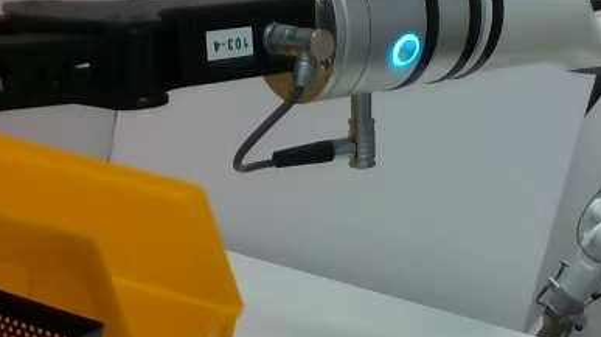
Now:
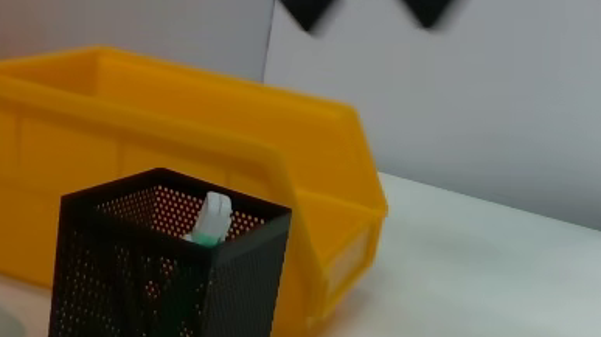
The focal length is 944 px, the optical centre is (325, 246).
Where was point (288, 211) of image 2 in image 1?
[99, 326]
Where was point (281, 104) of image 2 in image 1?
[115, 182]
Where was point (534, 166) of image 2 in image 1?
[408, 249]
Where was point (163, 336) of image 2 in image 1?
out of view
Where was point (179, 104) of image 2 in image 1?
out of view
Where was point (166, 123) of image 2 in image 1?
out of view
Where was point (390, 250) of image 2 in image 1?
out of view
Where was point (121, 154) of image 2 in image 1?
out of view
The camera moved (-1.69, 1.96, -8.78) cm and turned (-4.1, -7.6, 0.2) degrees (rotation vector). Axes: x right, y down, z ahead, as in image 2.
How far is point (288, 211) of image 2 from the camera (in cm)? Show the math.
Match in image 1: (99, 326)
Lens distortion: small
Without the rotation = (99, 326) rotated by (4.1, 7.6, -0.2) degrees = (229, 258)
Parallax in x = 229 - 288 = -59 px
Pixels from centre = 229 - 325 = -96 px
Depth = (focal length * move right - pixels from centre * move ahead) / parallax = (944 * (-1.69) - (-96) * (-8.78)) / (-59) = (-1595.36 - 842.88) / (-59) = -2438.24 / (-59) = 41.3 cm
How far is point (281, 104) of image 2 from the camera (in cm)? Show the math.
Match in image 1: (115, 182)
Lens distortion: small
Without the rotation = (115, 182) rotated by (4.1, 7.6, -0.2) degrees = (242, 116)
Parallax in x = 242 - 281 = -39 px
Pixels from centre = 242 - 325 = -83 px
Depth = (focal length * move right - pixels from centre * move ahead) / parallax = (944 * (-1.69) - (-83) * (-8.78)) / (-39) = (-1595.36 - 728.74) / (-39) = -2324.1 / (-39) = 59.6 cm
